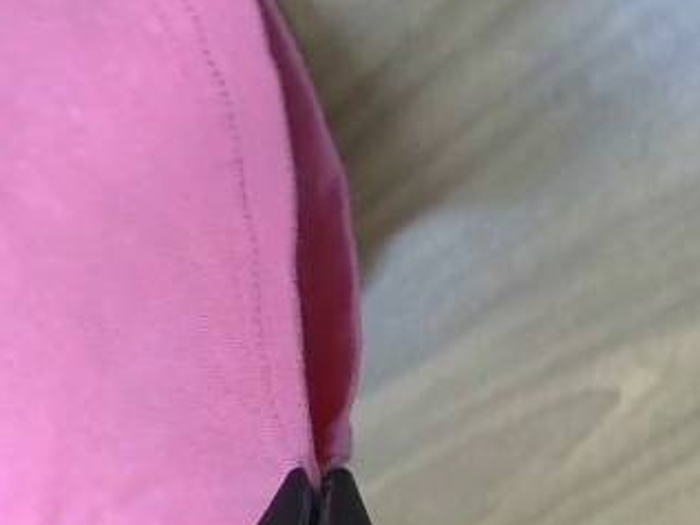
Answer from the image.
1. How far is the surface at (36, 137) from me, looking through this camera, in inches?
7.2
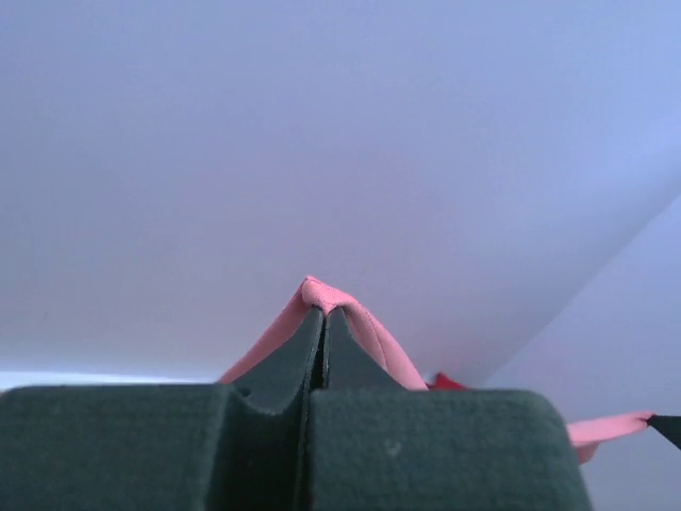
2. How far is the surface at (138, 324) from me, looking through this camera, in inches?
25.0
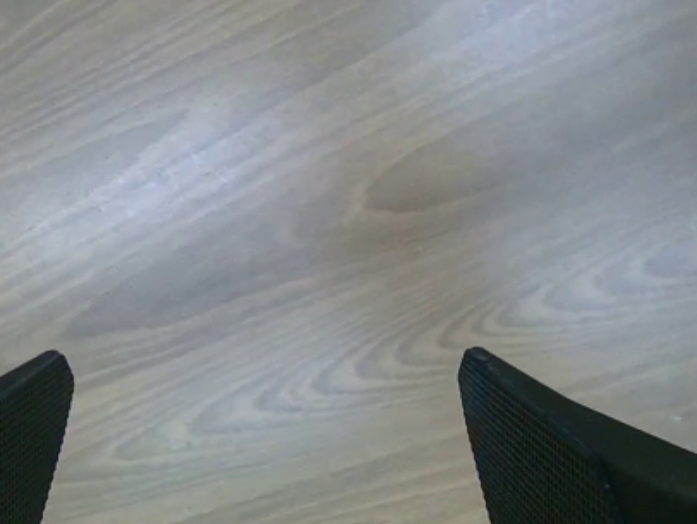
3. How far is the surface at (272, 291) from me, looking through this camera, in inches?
11.9
